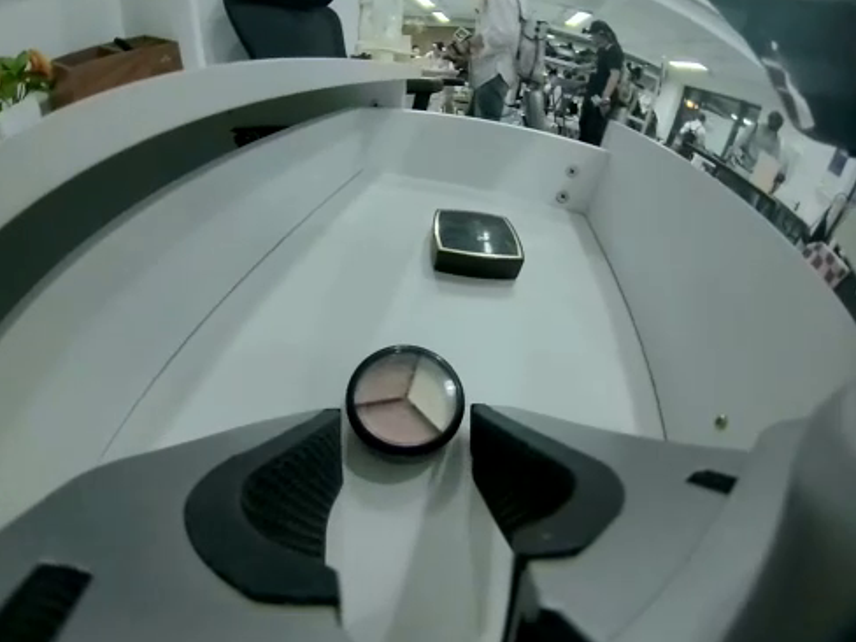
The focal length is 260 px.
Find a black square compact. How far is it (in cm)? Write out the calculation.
Location: (479, 242)
Edges: (430, 240), (521, 248)
Size in the image = √((521 − 430)² + (248 − 240)²) = 91 px
True size ≈ 6.5 cm
Distance = focal length × true size ÷ size in the image = 260 × 6.5 ÷ 91 = 18.6 cm
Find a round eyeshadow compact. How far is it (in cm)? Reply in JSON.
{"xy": [406, 404], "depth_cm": 9.6}
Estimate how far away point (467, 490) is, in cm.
9.1
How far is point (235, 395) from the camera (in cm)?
11.4
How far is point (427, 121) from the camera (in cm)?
26.7
